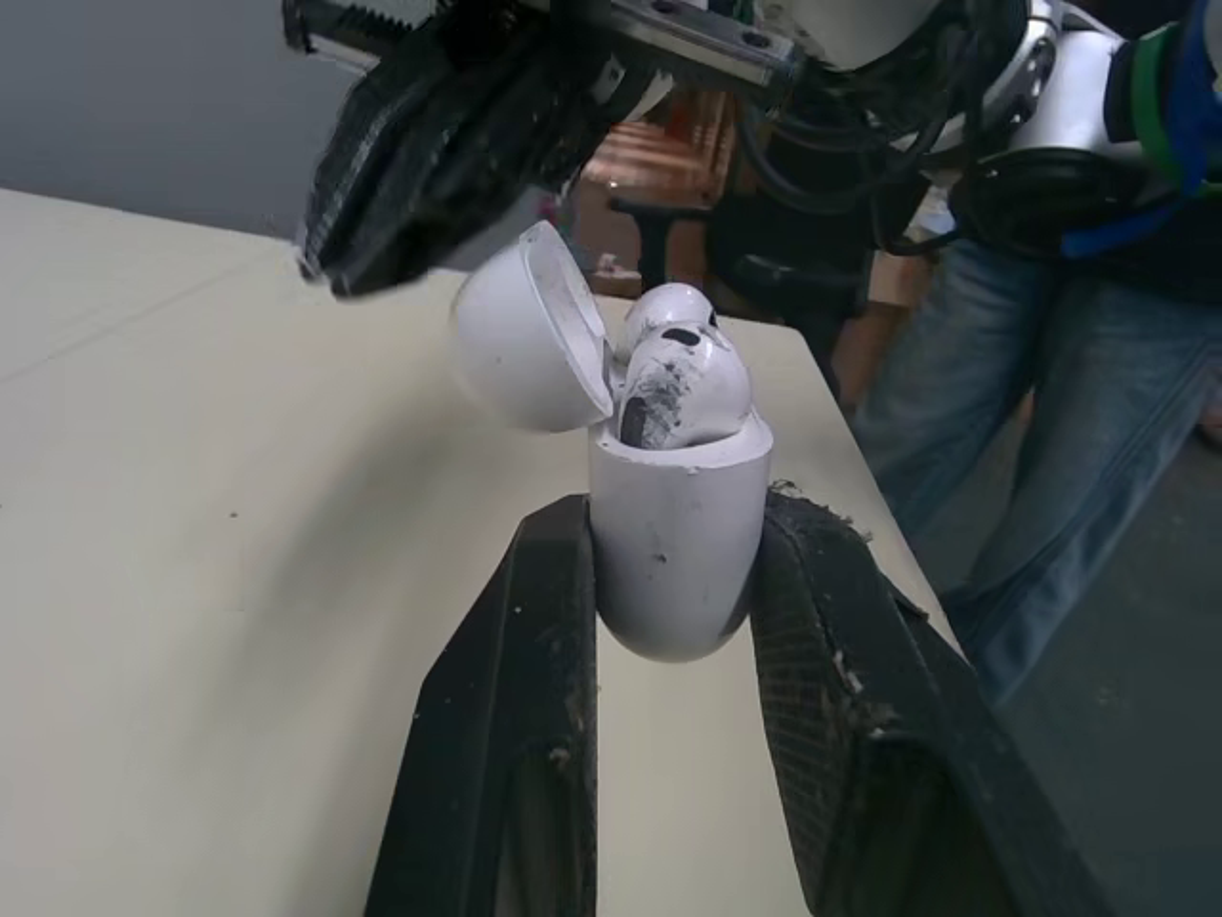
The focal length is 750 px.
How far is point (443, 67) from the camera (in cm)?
13.3
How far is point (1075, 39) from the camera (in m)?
0.268
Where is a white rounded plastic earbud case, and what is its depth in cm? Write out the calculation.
Location: (676, 514)
Endpoints: (517, 240), (742, 618)
Size in the image = sqrt((742 - 517)**2 + (618 - 240)**2) = 440 px
Physical size ~ 4.8 cm
Depth = focal length * physical size / size in the image = 750 * 4.8 / 440 = 8.2 cm
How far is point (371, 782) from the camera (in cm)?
17.4
